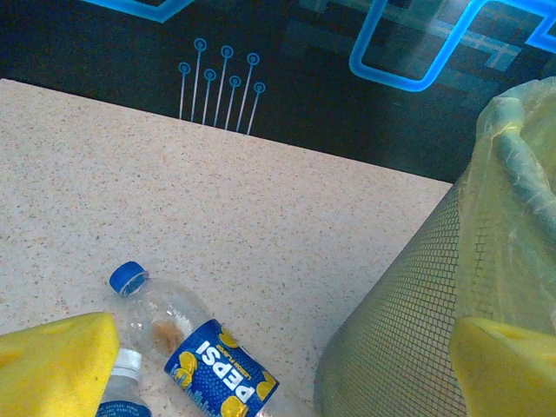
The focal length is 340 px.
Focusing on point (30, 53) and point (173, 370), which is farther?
point (30, 53)

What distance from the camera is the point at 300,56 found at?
466 millimetres

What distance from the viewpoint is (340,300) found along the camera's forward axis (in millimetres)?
397

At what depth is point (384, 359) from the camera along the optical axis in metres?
0.210

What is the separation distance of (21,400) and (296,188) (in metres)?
0.453

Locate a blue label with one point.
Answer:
(124, 409)

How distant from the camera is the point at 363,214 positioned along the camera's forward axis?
1.659ft

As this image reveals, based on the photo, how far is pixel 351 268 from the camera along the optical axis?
0.432 meters

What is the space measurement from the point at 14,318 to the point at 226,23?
15.81 inches

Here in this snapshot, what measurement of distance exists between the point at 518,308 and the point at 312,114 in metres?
0.459

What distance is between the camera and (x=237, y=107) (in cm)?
52.3

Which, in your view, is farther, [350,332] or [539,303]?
[350,332]

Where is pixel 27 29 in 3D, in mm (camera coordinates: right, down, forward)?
(-332, -236, 444)

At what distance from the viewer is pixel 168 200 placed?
0.425 metres

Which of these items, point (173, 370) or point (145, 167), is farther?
point (145, 167)

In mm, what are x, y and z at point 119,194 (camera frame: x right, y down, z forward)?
(-193, -17, 410)

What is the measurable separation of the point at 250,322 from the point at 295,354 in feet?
0.182

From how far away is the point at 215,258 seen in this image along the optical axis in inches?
15.28
